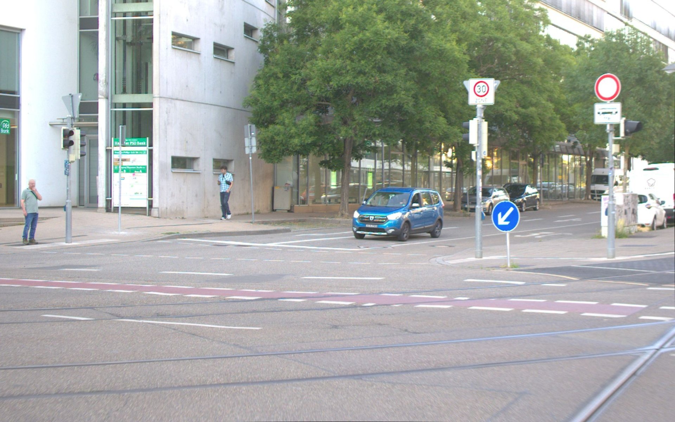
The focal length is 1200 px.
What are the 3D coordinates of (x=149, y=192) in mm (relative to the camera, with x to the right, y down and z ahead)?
(-6468, -481, 41861)

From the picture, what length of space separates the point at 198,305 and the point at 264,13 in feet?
110

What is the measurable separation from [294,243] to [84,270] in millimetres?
12827

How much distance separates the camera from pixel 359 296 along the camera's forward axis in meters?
18.8

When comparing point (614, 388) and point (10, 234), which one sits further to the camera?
point (10, 234)

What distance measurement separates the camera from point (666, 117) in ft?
139

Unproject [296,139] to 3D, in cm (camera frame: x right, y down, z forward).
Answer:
(-143, -246, 4416)

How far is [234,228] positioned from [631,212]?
1343 cm

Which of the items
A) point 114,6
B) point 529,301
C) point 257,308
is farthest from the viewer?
point 114,6

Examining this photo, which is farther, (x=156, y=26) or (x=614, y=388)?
(x=156, y=26)

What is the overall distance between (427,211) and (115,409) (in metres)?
30.0

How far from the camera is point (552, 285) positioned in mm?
20326

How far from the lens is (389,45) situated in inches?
1652

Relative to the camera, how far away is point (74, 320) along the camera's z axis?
14.8m

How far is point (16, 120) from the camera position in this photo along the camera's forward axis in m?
42.9

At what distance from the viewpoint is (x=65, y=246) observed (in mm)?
33263

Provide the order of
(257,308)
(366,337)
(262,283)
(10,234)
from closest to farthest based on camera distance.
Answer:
(366,337)
(257,308)
(262,283)
(10,234)

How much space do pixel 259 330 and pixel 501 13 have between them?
1737 inches

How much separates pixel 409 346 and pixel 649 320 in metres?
4.06

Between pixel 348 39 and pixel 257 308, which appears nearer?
pixel 257 308

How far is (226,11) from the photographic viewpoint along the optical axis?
45.0m

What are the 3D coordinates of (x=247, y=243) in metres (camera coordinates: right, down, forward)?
(-2.69, 1.13, 37.06)

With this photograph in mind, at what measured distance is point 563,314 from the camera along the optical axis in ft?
51.2
